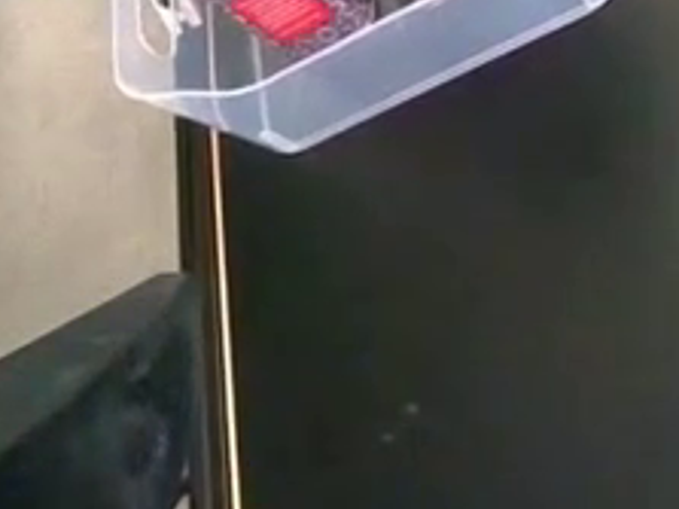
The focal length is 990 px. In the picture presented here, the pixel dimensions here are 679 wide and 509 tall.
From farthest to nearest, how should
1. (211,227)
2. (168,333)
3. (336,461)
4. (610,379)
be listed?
(211,227), (336,461), (610,379), (168,333)

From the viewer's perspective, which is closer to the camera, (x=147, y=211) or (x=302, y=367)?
(x=302, y=367)

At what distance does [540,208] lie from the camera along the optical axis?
0.36m

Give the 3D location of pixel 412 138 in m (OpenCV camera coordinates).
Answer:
(0.031, -0.048, 0.406)

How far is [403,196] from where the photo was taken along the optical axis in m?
0.40

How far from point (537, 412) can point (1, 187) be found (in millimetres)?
354

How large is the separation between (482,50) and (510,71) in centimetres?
1.5

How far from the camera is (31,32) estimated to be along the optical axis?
60.2cm

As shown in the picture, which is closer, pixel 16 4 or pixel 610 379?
pixel 610 379

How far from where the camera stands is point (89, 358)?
3.41 inches

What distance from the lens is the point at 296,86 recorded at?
0.41 meters

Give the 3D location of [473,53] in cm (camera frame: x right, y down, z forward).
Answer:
(5.5, -8.2, 39.3)

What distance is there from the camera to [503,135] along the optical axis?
1.247 ft

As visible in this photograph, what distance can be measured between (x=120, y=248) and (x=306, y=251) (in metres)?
0.11

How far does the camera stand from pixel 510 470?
0.34m

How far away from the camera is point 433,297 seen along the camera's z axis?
37.8 cm

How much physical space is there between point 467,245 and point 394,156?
0.06 m

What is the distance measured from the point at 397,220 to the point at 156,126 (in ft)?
0.54

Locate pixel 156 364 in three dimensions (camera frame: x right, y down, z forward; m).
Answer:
(-0.017, 0.010, 0.097)

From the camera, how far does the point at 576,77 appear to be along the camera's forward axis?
36.8 centimetres

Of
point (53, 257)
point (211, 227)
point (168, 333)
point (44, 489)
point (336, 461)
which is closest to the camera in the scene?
point (44, 489)

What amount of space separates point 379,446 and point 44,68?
0.33 meters

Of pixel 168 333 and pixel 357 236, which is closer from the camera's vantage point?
pixel 168 333
